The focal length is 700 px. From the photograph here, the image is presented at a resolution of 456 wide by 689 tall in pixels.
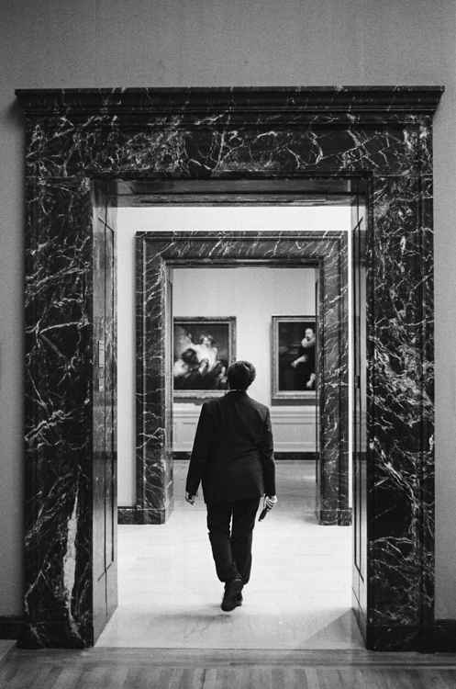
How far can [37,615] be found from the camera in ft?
13.8

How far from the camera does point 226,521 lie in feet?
16.1

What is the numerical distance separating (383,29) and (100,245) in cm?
218

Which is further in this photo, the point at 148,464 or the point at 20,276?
the point at 148,464

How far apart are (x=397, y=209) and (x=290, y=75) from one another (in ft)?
3.41

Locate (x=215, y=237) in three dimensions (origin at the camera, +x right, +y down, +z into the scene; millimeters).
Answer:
(-143, -1186, 7809)

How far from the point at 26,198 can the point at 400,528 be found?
300cm

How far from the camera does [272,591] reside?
5422 millimetres

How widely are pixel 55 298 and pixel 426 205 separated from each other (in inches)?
90.3

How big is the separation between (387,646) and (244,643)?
861 mm

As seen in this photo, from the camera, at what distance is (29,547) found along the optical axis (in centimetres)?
423

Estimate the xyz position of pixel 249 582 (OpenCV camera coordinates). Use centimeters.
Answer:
(17, 192, 568)

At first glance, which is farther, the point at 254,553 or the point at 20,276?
the point at 254,553

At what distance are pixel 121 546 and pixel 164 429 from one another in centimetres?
146

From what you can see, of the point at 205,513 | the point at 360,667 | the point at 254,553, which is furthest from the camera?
the point at 205,513

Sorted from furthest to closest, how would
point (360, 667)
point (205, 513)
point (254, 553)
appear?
point (205, 513) > point (254, 553) > point (360, 667)

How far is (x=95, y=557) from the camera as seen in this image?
433cm

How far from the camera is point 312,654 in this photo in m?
4.16

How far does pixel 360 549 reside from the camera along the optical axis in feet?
15.0

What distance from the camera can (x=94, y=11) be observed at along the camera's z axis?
169 inches

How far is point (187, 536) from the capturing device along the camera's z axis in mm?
7305

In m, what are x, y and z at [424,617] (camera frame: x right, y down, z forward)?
(1.16, 1.62, 4.17)

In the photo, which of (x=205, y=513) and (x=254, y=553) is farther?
(x=205, y=513)
